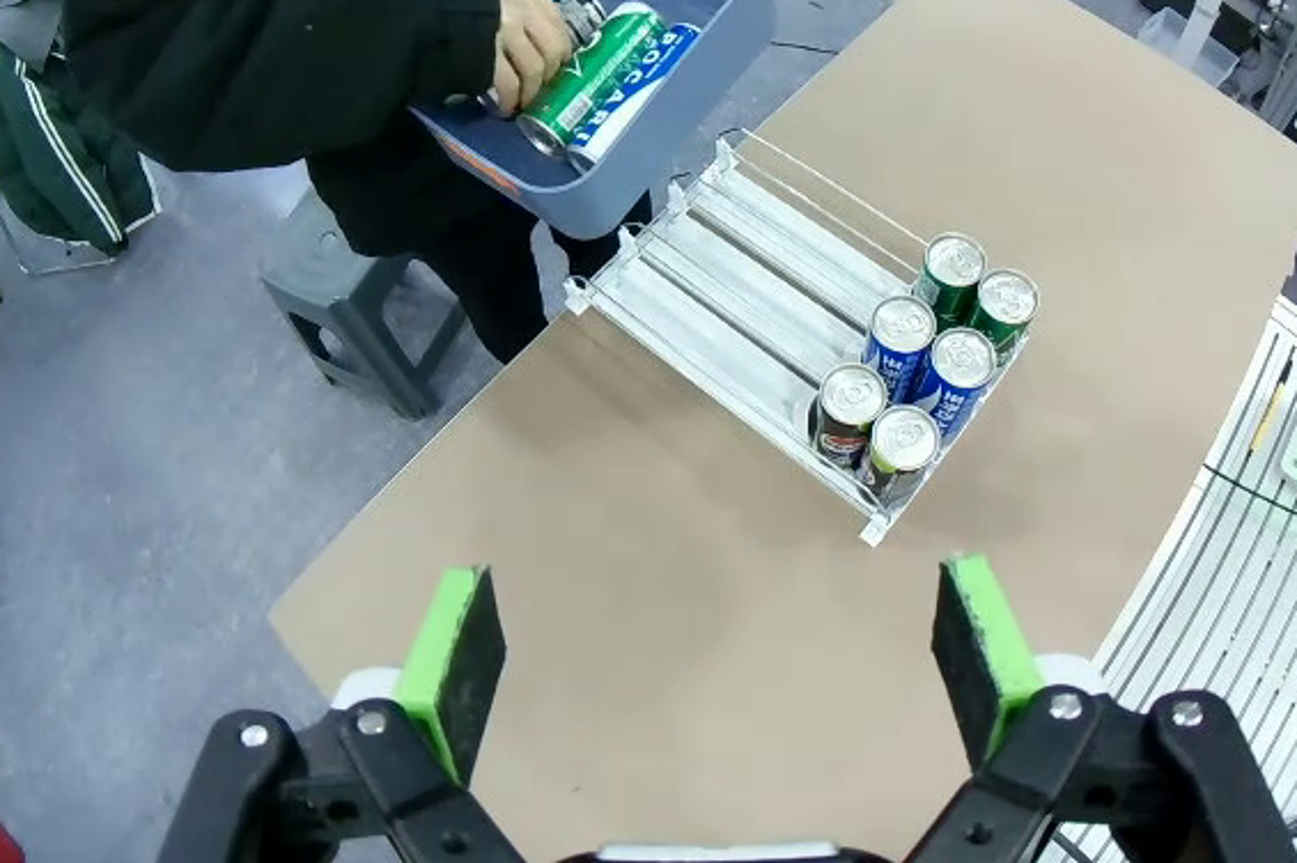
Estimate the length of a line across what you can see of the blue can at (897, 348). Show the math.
Physical size ~ 4.4 cm
Edges: (868, 338), (923, 357)
Apparent size = sqrt((923 - 868)**2 + (357 - 338)**2) = 58 px
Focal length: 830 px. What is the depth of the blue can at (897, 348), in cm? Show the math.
Depth = focal length * physical size / apparent size = 830 * 4.4 / 58 = 63.0 cm
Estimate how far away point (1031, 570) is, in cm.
66.9
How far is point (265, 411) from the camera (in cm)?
173.6
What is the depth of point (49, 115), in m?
1.458
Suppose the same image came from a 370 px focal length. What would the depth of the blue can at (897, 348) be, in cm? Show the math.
Depth = focal length * physical size / apparent size = 370 * 4.4 / 58 = 28.1 cm
